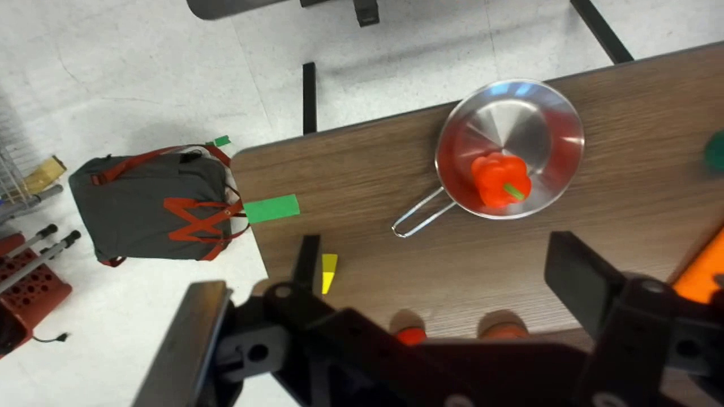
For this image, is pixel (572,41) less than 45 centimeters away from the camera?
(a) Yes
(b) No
(b)
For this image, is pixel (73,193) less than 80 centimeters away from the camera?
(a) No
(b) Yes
(a)
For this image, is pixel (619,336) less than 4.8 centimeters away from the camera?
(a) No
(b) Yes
(a)
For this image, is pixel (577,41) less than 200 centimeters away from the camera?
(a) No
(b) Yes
(b)
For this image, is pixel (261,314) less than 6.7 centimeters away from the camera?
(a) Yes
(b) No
(b)
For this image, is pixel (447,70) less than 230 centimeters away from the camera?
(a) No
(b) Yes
(b)
